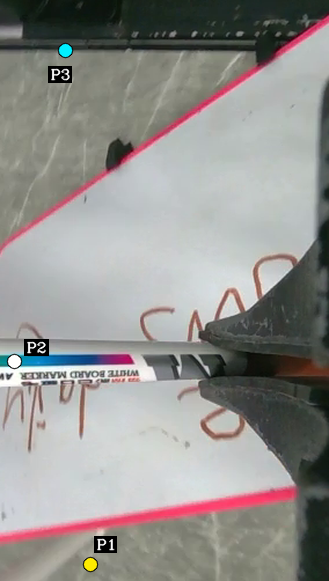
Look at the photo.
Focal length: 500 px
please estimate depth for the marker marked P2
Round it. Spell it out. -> ten centimetres
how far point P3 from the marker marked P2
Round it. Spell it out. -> forty-seven centimetres
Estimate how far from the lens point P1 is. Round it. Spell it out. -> fifty-seven centimetres
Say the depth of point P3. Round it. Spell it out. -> fifty centimetres
